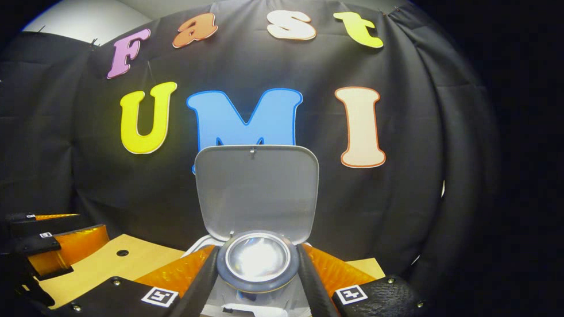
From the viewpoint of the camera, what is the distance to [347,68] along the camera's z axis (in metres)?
0.511

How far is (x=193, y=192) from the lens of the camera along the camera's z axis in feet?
1.623

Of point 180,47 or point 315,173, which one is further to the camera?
point 180,47

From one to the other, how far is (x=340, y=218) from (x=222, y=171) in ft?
1.356

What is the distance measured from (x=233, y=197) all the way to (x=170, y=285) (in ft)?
0.689

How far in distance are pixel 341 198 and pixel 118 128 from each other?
82.8 centimetres

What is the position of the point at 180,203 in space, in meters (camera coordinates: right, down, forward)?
(-0.313, 0.155, 0.493)

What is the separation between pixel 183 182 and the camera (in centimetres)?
49.3

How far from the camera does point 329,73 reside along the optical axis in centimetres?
50.8

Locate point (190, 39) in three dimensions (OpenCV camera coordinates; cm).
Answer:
(-31.9, -52.3, 48.6)

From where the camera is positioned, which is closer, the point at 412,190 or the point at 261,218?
the point at 261,218

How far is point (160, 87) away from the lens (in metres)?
0.484

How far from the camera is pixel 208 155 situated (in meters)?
0.256

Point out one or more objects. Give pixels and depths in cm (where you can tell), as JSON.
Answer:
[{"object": "pop can", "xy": [257, 261], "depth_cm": 11.3}, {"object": "desk", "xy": [95, 273]}]

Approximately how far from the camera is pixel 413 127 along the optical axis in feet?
1.701

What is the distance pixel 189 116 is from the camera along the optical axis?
1.610ft

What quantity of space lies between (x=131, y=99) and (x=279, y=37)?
1.925ft

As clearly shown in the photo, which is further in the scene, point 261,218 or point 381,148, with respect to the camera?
point 381,148
